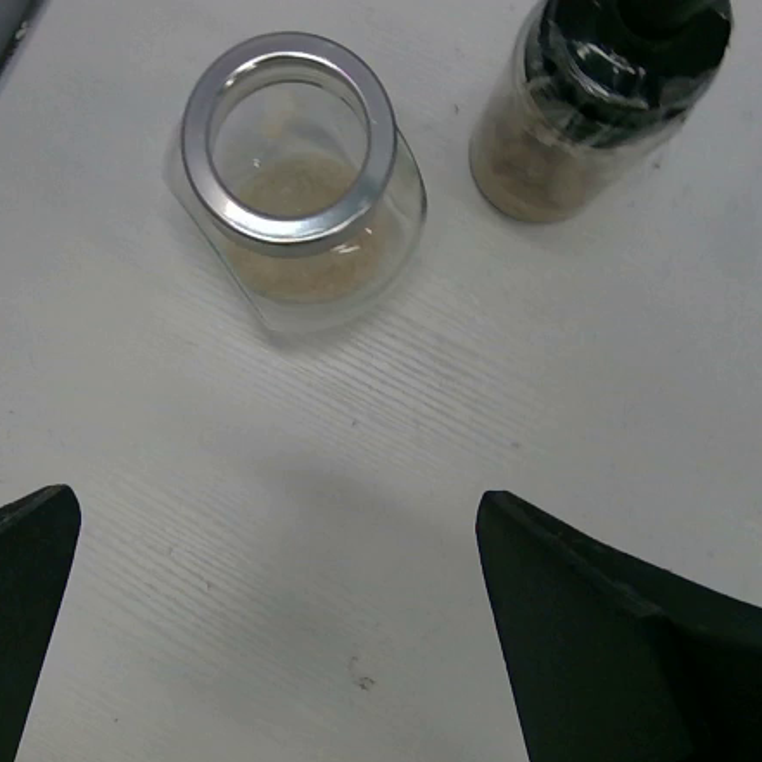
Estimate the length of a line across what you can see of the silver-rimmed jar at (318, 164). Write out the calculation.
Physical size ≈ 7.2 cm
Endpoints: (209, 240), (393, 113)
Size in the image = √((393 - 209)² + (240 - 113)²) = 224 px
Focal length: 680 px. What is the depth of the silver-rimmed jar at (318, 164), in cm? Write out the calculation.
Depth = focal length · physical size / size in the image = 680 · 7.2 / 224 = 21.9 cm
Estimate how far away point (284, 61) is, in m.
0.208
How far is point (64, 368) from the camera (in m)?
0.314
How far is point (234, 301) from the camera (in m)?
0.313
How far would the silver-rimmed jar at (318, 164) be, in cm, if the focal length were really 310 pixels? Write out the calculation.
Depth = focal length · physical size / size in the image = 310 · 7.2 / 224 = 10.0 cm
